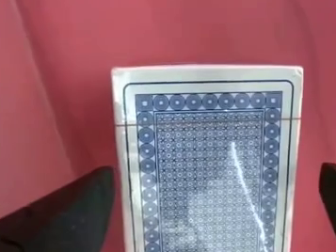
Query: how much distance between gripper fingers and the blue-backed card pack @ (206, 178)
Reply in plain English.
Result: Right now, the blue-backed card pack @ (206, 178) is 7 millimetres from the gripper tips.
